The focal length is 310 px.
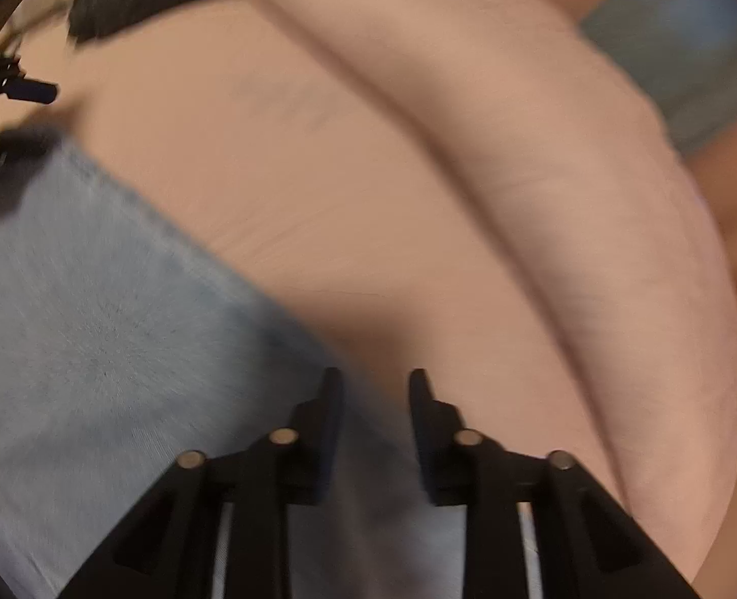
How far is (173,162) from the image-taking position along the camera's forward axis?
0.122 metres

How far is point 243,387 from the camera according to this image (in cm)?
10.6

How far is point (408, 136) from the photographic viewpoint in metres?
0.168

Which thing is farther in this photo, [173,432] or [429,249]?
[429,249]

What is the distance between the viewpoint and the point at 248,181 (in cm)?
13.0

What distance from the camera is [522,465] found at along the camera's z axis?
0.069 meters

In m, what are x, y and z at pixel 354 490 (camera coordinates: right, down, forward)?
(-0.006, 0.074, 0.106)

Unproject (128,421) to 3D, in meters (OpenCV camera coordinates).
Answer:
(-0.091, 0.045, 0.086)

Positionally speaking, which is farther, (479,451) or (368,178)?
(368,178)

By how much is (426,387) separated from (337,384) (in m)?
0.029

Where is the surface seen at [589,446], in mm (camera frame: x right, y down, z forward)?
(130, 87, 138)

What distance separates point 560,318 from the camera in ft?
0.528

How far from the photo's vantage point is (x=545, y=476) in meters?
0.062

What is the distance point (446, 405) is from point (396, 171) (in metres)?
0.118

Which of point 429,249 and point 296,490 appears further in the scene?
point 429,249

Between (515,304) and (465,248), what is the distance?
3.9 centimetres

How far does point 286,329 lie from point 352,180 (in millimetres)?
78

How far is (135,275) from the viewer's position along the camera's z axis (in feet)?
0.341

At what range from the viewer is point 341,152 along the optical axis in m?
0.149

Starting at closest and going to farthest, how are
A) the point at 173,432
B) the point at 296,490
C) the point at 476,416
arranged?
the point at 296,490 < the point at 173,432 < the point at 476,416

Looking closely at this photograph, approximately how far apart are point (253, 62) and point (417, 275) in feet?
0.595

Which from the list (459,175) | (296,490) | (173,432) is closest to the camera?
(296,490)

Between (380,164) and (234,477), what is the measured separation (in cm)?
15.0
